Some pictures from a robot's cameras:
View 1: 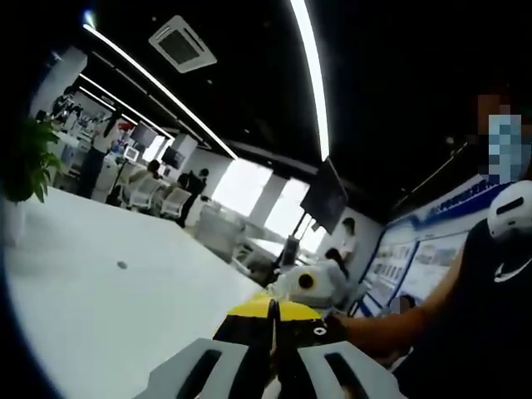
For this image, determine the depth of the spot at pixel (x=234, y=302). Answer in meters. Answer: About 0.65 m
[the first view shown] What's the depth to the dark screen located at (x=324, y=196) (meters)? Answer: About 1.12 m
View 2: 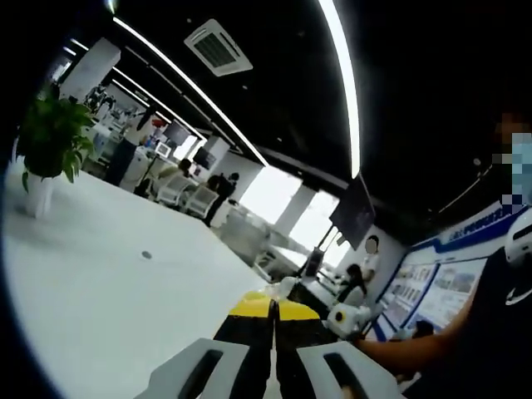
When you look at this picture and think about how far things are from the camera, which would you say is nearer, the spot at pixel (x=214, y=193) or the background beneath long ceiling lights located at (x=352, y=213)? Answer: The background beneath long ceiling lights located at (x=352, y=213)
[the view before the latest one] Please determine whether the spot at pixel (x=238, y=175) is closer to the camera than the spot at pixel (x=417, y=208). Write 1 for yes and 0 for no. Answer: 0
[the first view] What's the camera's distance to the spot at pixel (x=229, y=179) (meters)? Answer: About 5.84 m
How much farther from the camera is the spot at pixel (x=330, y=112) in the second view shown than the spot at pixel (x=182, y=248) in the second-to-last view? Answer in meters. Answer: 1.55 m
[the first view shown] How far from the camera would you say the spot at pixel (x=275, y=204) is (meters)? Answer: About 5.37 m
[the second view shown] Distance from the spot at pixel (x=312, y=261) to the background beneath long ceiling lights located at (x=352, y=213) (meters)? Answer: About 0.42 m
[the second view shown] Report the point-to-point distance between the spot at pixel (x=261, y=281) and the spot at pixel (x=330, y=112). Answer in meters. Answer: About 2.72 m
